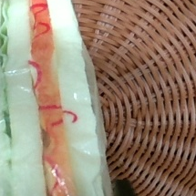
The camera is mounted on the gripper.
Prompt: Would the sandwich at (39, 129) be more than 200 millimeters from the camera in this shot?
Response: No.

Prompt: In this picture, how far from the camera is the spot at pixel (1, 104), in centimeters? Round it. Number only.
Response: 14

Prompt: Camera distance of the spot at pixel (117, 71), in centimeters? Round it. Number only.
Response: 22

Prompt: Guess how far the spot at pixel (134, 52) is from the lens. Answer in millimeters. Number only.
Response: 217

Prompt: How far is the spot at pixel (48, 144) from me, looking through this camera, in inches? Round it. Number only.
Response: 5

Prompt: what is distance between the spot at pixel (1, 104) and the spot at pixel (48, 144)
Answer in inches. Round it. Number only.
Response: 1

